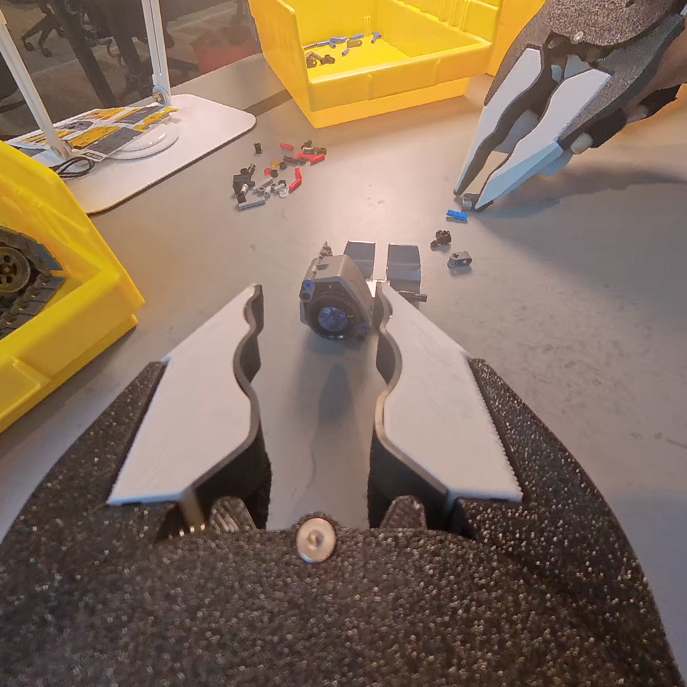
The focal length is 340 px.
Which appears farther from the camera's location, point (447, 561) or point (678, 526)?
point (678, 526)

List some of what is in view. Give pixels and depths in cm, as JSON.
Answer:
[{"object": "blocky grey plastic motor", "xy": [335, 301], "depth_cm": 18.0}]

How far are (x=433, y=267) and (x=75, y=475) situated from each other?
22.9 cm

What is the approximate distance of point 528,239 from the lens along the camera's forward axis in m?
0.259

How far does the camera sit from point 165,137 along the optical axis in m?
0.352

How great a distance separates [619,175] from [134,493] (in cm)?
40.0

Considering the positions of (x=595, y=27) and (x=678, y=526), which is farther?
(x=595, y=27)

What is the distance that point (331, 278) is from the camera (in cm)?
17.7

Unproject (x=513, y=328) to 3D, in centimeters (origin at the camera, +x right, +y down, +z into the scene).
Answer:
(10.3, -1.1, 21.6)

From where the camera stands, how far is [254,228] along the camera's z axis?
0.907 ft

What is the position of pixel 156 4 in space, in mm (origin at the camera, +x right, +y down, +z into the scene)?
(-183, -333, 304)

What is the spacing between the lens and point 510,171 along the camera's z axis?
9.77 inches

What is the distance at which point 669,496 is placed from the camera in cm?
16.5

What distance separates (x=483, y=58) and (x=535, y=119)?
0.155 meters

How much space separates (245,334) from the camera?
0.101 metres

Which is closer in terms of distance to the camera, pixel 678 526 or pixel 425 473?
pixel 425 473

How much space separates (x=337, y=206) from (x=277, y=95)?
0.843ft

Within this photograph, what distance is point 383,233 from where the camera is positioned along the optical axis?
0.268 m
